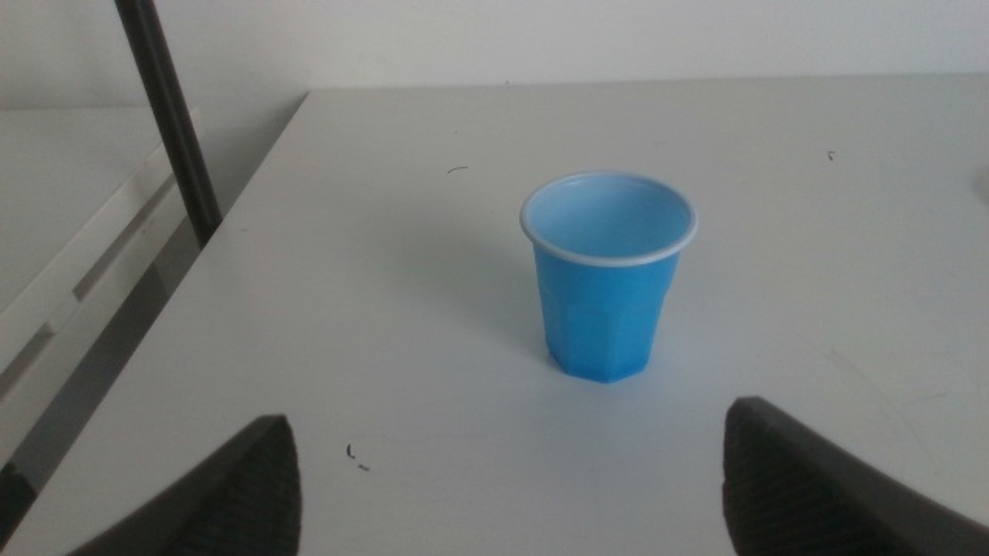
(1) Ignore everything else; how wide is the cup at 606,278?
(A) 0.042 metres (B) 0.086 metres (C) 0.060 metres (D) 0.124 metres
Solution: (C) 0.060 metres
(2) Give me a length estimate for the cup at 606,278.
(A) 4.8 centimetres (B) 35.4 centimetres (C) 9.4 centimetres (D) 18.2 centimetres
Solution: (C) 9.4 centimetres
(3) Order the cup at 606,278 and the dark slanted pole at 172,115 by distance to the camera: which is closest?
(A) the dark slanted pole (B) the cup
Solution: (B) the cup
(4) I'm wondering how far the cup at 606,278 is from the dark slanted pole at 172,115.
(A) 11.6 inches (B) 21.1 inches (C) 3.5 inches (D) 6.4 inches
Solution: (A) 11.6 inches
